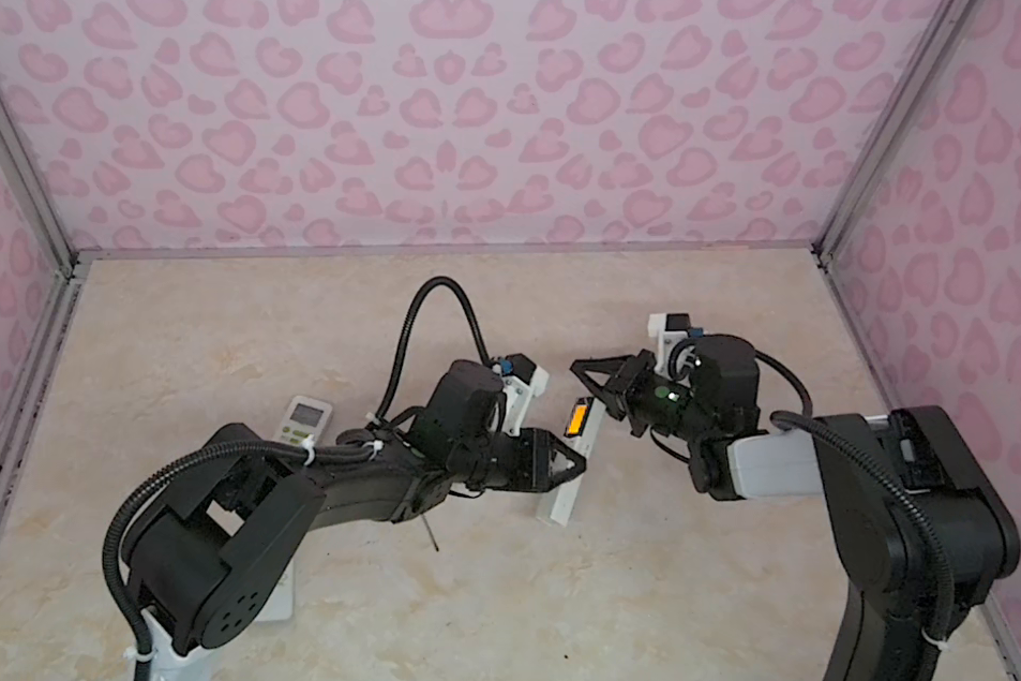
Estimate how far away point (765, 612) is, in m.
0.888
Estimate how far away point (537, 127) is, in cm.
110.4
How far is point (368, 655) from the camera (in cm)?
85.5
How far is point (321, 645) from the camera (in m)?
0.858
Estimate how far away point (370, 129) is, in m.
1.102
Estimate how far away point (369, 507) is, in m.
0.674
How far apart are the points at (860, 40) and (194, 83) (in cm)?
84.9
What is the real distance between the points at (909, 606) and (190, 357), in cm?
86.6
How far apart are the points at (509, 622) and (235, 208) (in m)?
0.698
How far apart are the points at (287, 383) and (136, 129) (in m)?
0.402
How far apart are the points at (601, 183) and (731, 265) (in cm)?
24.1
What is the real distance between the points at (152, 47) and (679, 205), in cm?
77.8
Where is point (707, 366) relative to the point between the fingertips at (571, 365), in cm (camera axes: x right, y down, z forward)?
10.3, -0.8, -16.9
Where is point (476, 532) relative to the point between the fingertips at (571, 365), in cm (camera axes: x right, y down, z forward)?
-12.1, 19.2, -4.8
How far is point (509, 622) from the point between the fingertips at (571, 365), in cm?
30.9
